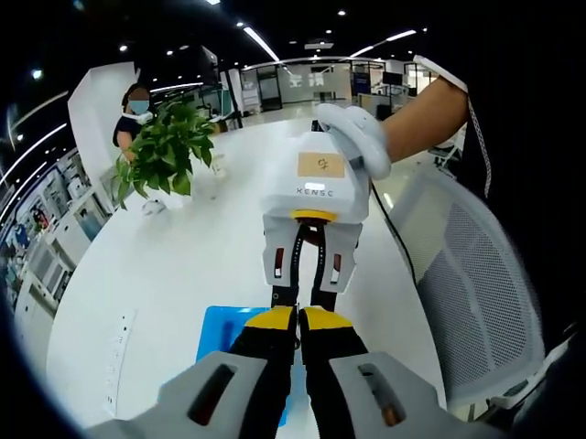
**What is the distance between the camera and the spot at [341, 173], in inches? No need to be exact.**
4 in

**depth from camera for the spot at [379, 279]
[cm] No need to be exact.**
31 cm

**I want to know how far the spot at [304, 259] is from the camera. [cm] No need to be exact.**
37 cm

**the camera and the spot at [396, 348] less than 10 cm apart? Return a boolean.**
false

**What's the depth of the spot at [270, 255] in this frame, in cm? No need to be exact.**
17 cm

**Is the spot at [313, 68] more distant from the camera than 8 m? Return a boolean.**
false

